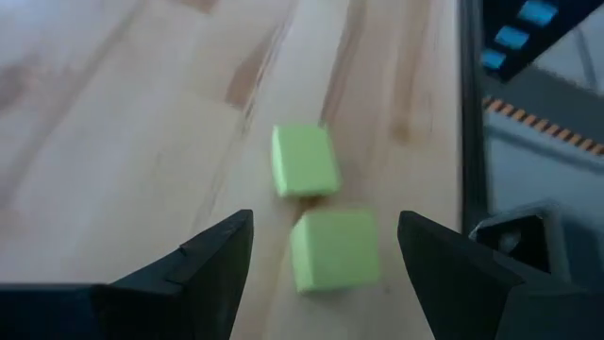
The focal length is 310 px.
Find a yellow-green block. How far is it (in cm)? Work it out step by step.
Location: (334, 234)
Endpoints: (331, 211), (337, 287)
Apparent span = √((337 - 331)² + (287 - 211)²) = 76 px
Real span ≈ 3.1 cm
Depth = focal length × real span / apparent span = 310 × 3.1 / 76 = 12.6 cm
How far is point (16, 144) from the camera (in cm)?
14.3
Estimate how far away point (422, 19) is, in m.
0.256
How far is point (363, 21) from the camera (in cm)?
23.7
